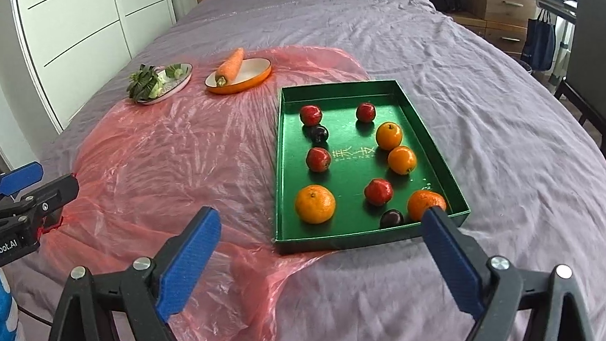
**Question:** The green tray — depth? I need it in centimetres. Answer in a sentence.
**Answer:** The camera is 36.3 cm from the green tray.

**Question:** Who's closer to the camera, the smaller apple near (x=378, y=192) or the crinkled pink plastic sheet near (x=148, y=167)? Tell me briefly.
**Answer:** The smaller apple, it seems.

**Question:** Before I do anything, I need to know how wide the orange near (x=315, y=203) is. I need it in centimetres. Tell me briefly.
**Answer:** About 4.5 cm.

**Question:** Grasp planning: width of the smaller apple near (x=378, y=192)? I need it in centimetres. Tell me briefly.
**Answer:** 3.3 cm wide.

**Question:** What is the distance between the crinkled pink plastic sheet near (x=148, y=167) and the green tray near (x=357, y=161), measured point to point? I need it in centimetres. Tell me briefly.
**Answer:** Roughly 35.4 cm.

